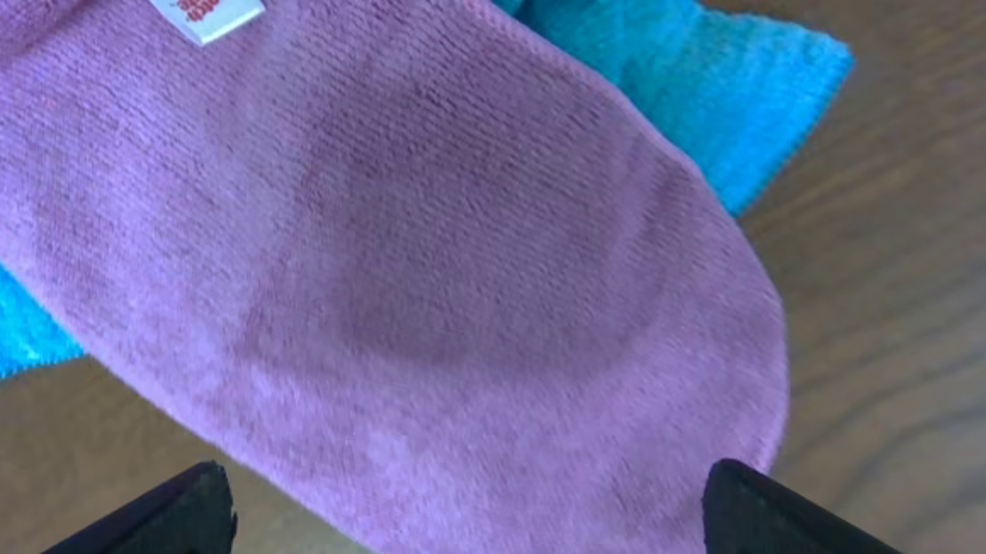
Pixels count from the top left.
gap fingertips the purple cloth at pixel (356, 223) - 76 mm
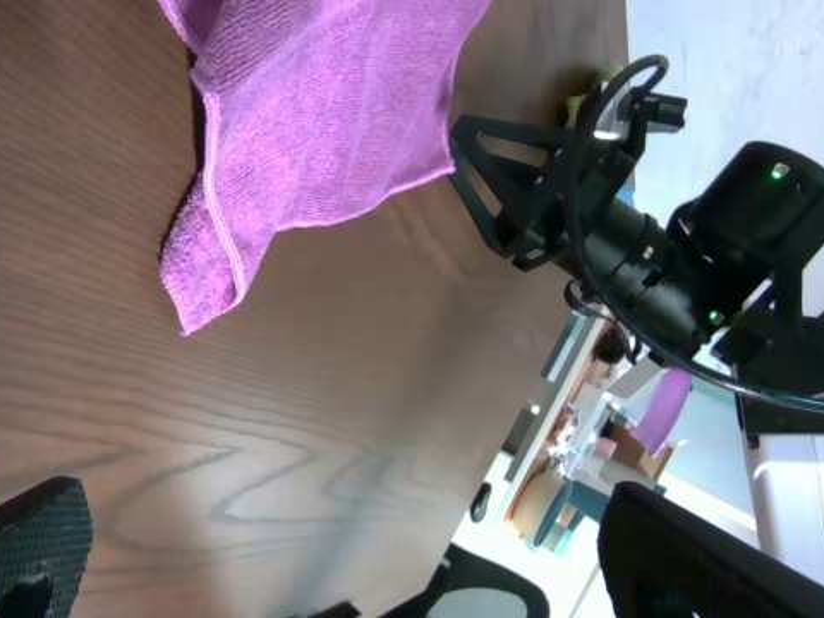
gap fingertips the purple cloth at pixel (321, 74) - 231 mm
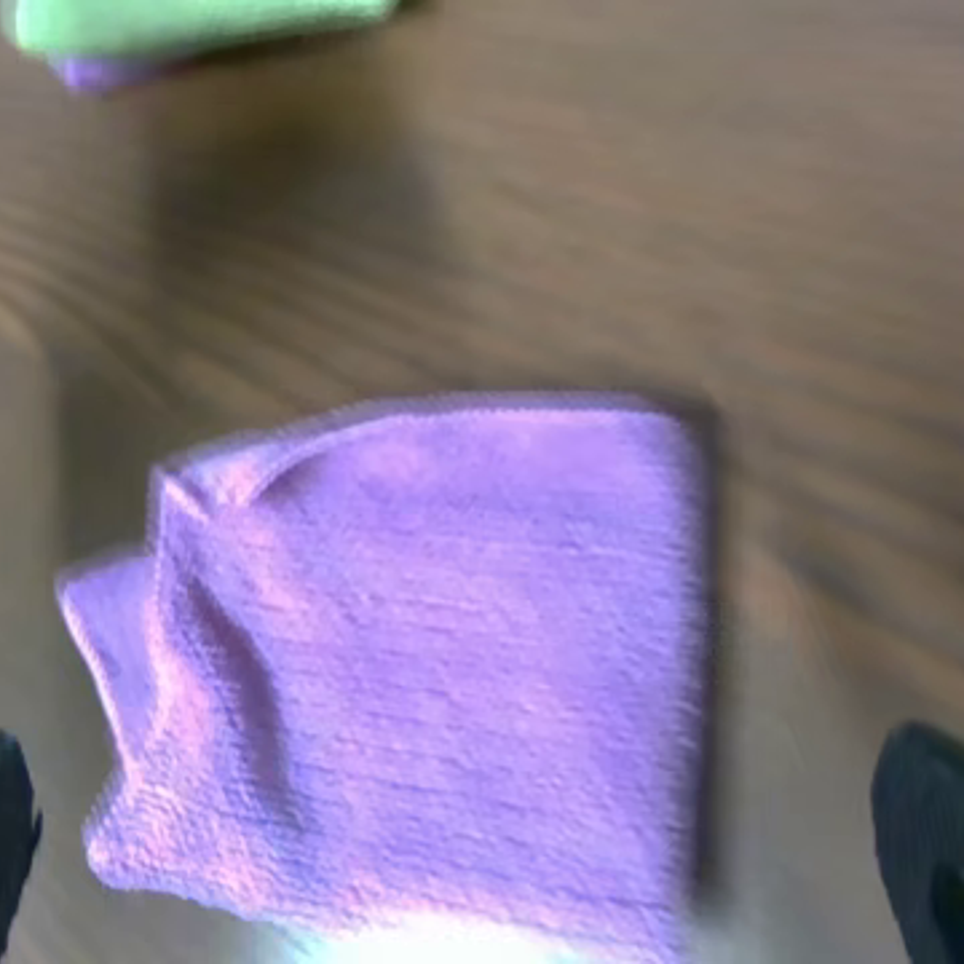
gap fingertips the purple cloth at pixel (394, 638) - 117 mm
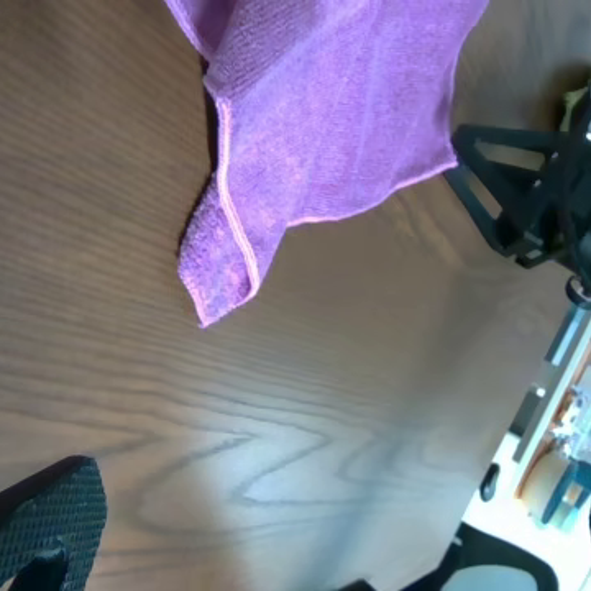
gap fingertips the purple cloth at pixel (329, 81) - 235 mm
